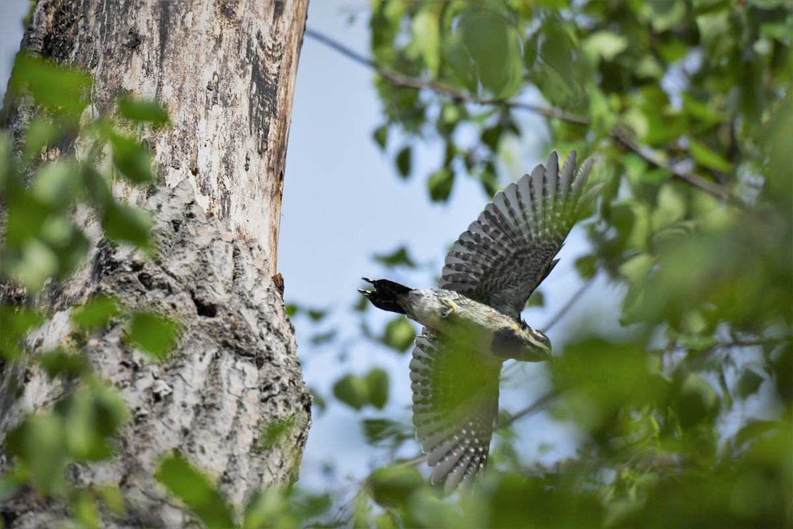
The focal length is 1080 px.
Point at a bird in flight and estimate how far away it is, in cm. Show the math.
Pixel: (483, 313)
Endpoints: (431, 477), (554, 151)
Size in pixels = √((554 - 431)² + (477 - 151)²) = 348 px
Actual size ≈ 35.5 cm
Depth = focal length × actual size / size in pixels = 1080 × 35.5 / 348 = 110.2 cm
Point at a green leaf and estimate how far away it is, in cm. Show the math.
Pixel: (492, 50)
Endpoints: (475, 8), (511, 96)
Size in pixels = √((511 - 475)² + (96 - 8)²) = 95 px
Actual size ≈ 7.0 cm
Depth = focal length × actual size / size in pixels = 1080 × 7.0 / 95 = 79.6 cm
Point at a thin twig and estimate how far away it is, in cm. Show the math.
Pixel: (530, 107)
Endpoints: (305, 31), (743, 202)
Size in pixels = √((743 - 305)² + (202 - 31)²) = 470 px
Actual size ≈ 50.7 cm
Depth = focal length × actual size / size in pixels = 1080 × 50.7 / 470 = 116.5 cm
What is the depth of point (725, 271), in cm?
54.3
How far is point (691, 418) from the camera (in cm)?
55.6
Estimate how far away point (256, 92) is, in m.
0.77
